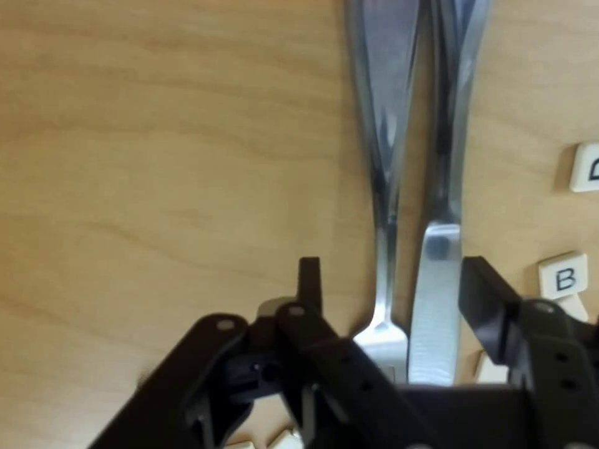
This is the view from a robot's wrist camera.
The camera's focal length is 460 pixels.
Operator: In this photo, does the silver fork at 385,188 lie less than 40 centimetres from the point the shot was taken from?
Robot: yes
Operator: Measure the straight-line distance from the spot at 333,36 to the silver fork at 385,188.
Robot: around 5.4 centimetres
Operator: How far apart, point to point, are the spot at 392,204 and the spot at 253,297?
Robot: around 6.8 centimetres
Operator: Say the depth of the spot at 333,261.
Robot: around 18.1 centimetres
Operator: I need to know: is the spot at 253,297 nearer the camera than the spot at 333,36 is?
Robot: no
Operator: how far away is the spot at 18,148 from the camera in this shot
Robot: around 15.5 centimetres
